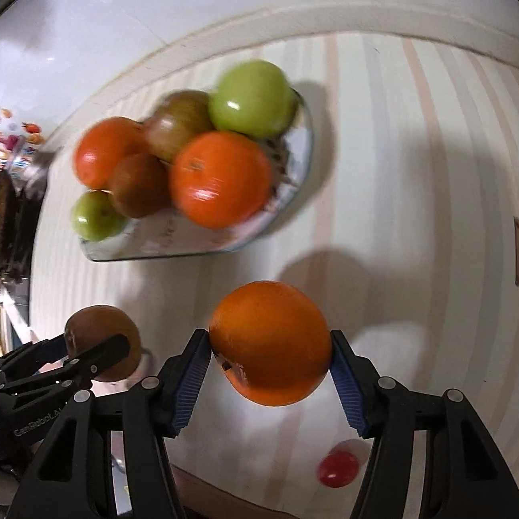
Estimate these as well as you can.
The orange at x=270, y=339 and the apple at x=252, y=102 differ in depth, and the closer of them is the orange.
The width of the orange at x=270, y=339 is 0.051 meters.
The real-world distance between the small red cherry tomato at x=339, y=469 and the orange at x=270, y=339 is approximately 0.116 meters.
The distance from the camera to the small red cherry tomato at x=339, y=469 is 0.118 meters.
